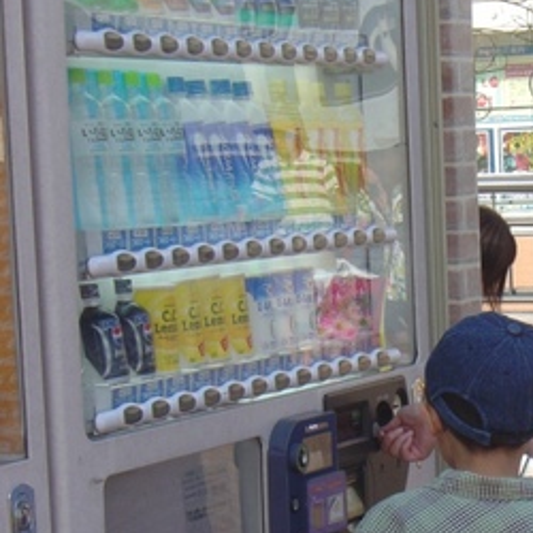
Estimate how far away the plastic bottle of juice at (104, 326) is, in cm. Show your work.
Edge pixels: (93, 283), (109, 380)
Physical span ~ 16.3 cm
Span in pixels = sqrt((109 - 93)**2 + (380 - 283)**2) = 98 px
Focal length ~ 1930 px
Depth = focal length * physical span / span in pixels = 1930 * 16.3 / 98 = 321.0 cm
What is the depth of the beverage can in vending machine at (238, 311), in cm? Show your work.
Edge pixels: (231, 276), (242, 357)
Physical span ~ 15.4 cm
Span in pixels = sqrt((242 - 231)**2 + (357 - 276)**2) = 82 px
Depth = focal length * physical span / span in pixels = 1930 * 15.4 / 82 = 362.5 cm
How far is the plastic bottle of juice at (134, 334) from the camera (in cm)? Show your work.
Edge pixels: (123, 280), (147, 375)
Physical span ~ 16.6 cm
Span in pixels = sqrt((147 - 123)**2 + (375 - 280)**2) = 98 px
Depth = focal length * physical span / span in pixels = 1930 * 16.6 / 98 = 326.9 cm
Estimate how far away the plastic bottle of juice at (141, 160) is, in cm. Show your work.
Edge pixels: (141, 72), (146, 228)
Physical span ~ 27.2 cm
Span in pixels = sqrt((146 - 141)**2 + (228 - 72)**2) = 156 px
Depth = focal length * physical span / span in pixels = 1930 * 27.2 / 156 = 336.5 cm
